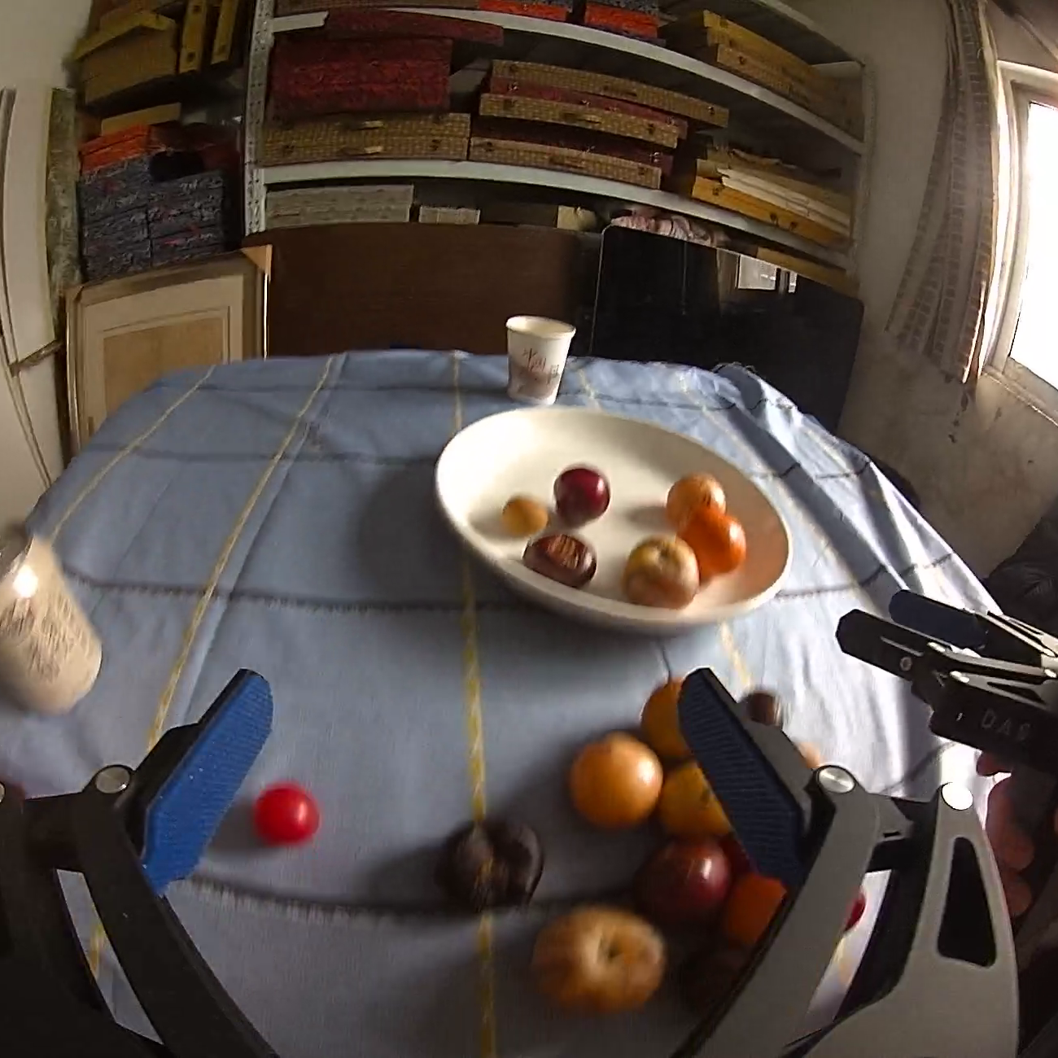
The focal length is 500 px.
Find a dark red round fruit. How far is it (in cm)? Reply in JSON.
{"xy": [288, 817], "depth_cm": 16.1}
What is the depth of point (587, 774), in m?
0.185
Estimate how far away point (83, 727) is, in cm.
18.8
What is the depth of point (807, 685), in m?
0.247
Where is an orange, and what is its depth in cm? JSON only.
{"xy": [691, 810], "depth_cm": 16.4}
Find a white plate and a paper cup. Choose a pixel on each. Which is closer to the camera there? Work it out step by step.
White plate: pixel (510, 453), depth ≈ 39.9 cm
Paper cup: pixel (537, 343), depth ≈ 48.0 cm
Depths: 39.9 < 48.0
Answer: white plate
